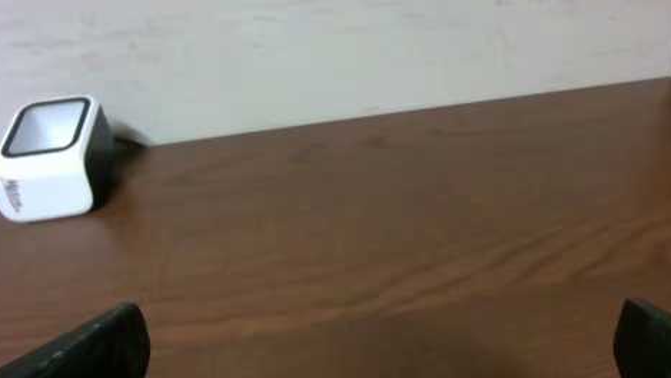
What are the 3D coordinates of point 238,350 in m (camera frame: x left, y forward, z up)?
(0.062, 0.309, -0.104)

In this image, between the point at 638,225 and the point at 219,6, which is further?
the point at 219,6

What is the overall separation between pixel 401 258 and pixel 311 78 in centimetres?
30.5

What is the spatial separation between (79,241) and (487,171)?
1.290 ft

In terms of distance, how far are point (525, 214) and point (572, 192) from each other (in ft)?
0.193

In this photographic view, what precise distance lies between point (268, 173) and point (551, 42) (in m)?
0.408

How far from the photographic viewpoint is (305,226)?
41.8 centimetres

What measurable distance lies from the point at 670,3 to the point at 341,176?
50.9cm

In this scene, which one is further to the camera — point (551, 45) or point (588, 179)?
point (551, 45)

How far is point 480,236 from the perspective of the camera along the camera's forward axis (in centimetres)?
37.4

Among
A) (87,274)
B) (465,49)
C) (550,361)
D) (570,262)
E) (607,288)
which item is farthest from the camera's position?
(465,49)

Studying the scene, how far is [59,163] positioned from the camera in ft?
1.496

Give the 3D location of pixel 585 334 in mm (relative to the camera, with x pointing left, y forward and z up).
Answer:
(-156, 278, -91)

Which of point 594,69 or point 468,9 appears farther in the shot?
point 594,69

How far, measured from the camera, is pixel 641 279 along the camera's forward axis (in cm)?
30.8

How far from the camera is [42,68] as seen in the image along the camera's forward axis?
55.4 cm

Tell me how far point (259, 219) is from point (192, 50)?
24.7cm

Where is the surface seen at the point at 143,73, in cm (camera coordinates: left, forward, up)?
(22.6, 56.7, 13.7)

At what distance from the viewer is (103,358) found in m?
0.089

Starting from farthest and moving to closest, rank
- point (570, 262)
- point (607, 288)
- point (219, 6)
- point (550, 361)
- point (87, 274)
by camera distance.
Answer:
point (219, 6) → point (87, 274) → point (570, 262) → point (607, 288) → point (550, 361)

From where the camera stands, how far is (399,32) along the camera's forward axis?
566 mm

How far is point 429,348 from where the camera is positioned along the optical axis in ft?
0.943

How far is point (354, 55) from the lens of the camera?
57.6 cm
